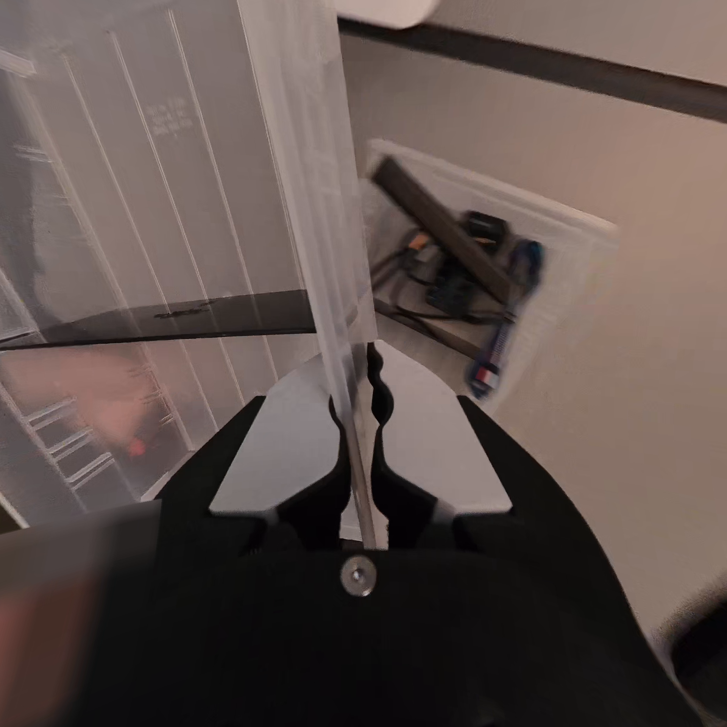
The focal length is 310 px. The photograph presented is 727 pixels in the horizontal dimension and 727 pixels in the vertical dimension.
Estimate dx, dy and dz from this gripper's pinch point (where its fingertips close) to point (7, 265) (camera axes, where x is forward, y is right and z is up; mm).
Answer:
(13, -183, 44)

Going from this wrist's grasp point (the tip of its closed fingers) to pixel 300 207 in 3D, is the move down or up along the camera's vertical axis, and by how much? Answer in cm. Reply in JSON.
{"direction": "up", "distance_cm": 3.0}

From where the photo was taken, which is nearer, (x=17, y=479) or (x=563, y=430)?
(x=17, y=479)

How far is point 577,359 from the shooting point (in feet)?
1.135

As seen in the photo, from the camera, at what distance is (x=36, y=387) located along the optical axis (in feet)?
0.558

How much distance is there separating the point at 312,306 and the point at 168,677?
7.1cm

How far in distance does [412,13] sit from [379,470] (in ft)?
1.536

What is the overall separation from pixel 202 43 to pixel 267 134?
0.150ft

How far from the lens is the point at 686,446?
12.96 inches

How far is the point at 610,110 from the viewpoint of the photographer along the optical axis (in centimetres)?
29.0

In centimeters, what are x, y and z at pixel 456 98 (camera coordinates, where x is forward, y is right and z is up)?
(32.9, 10.0, 28.6)

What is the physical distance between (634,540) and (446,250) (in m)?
0.413

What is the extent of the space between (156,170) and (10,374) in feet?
0.437

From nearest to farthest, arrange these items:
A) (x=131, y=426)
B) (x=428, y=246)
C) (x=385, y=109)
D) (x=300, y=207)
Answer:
(x=300, y=207), (x=131, y=426), (x=428, y=246), (x=385, y=109)

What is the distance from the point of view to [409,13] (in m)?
0.322

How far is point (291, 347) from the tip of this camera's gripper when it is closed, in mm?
73

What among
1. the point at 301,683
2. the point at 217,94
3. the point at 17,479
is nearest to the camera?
the point at 301,683

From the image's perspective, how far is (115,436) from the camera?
0.208 meters

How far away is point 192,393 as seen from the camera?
223mm

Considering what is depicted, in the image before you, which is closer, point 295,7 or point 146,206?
point 295,7

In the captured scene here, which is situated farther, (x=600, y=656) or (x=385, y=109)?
(x=385, y=109)

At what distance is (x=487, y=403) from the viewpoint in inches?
14.95

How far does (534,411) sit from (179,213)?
40.0 cm

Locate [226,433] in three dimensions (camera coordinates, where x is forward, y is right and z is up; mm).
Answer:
(83, -37, -19)

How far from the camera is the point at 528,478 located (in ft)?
0.230

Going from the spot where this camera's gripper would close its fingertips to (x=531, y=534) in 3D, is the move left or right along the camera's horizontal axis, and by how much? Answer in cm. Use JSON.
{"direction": "right", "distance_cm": 3.4}

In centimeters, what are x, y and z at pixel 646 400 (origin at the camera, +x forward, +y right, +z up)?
(33.2, 30.9, -4.0)
